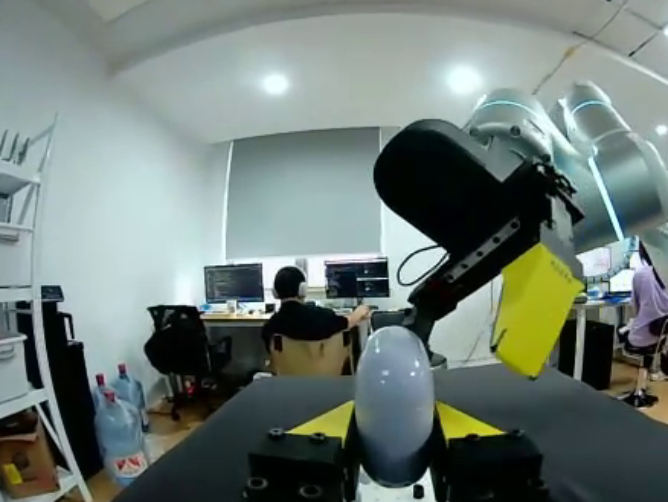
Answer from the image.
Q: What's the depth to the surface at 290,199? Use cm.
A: 309.7 centimetres
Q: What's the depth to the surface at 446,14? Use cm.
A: 140.1 centimetres
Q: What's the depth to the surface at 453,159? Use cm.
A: 17.1 centimetres
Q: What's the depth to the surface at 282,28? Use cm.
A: 160.1 centimetres
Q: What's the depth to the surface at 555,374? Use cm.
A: 50.2 centimetres
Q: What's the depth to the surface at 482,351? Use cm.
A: 271.3 centimetres
